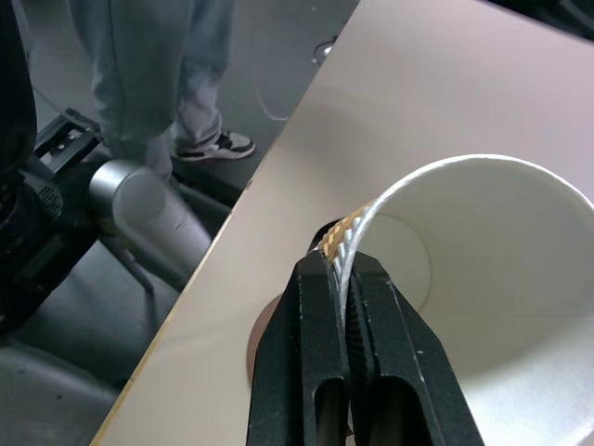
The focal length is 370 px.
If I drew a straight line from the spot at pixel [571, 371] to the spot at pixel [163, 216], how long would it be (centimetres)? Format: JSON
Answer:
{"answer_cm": 40.6}
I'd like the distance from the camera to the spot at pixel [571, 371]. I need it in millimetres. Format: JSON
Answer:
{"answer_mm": 98}
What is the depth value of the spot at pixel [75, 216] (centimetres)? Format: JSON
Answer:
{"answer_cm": 37.4}
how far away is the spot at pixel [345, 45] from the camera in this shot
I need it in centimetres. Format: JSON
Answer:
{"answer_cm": 46.3}
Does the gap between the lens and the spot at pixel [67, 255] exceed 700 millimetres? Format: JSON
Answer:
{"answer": false}
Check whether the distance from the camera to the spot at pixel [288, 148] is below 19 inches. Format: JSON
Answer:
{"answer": true}
